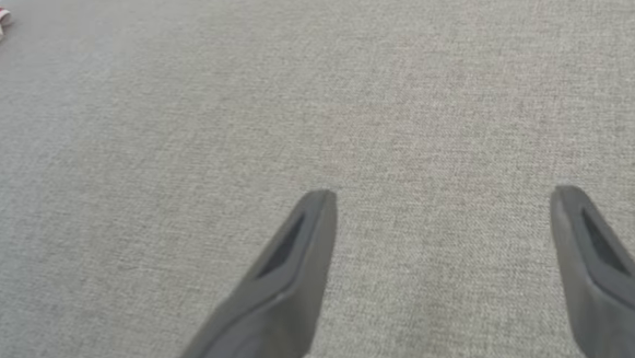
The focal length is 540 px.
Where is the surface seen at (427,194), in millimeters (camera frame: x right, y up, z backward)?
(37, -5, -182)

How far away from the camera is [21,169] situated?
0.301m

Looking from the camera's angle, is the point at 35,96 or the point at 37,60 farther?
the point at 37,60

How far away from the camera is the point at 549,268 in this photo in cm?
14.4

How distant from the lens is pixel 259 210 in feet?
0.692

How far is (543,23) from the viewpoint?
0.220 meters

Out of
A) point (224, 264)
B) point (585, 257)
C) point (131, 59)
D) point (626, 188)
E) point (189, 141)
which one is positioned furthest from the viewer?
point (131, 59)

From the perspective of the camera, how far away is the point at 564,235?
9.0 centimetres

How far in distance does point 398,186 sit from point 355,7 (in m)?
0.143

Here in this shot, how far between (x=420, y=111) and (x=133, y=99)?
16.1 centimetres

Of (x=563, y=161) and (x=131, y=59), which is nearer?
(x=563, y=161)

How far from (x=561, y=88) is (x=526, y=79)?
1.6cm

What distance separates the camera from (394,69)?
238 mm

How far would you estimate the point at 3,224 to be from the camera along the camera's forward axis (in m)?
0.275

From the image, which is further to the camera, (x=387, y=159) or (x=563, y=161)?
(x=387, y=159)

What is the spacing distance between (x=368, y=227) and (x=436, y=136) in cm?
4.5

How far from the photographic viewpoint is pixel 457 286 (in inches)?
6.09

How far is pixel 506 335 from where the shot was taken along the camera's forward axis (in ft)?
0.455

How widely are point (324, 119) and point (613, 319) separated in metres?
0.172

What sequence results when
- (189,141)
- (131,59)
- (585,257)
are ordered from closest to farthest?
1. (585,257)
2. (189,141)
3. (131,59)

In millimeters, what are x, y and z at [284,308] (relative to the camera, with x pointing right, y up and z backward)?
(-5, -20, -87)

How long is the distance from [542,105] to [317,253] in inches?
4.96

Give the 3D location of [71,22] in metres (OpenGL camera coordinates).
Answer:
(-0.172, 0.113, -0.442)
